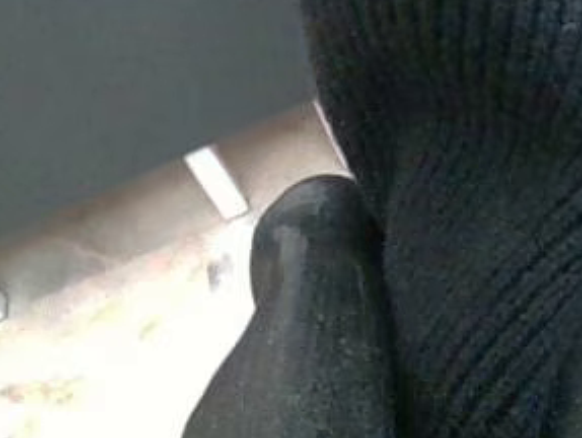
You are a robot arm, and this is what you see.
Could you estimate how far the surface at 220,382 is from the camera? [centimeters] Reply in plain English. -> In camera coordinates, the surface at 220,382 has a depth of 6.5 cm.
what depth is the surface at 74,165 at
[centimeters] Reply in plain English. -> Seen from the camera, the surface at 74,165 lies at a depth of 91.1 cm.
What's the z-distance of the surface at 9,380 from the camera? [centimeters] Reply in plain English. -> From the viewpoint of this photo, the surface at 9,380 is 110.2 cm away.
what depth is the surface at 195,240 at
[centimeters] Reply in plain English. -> From where the picture was taken, the surface at 195,240 is about 114.8 cm away.
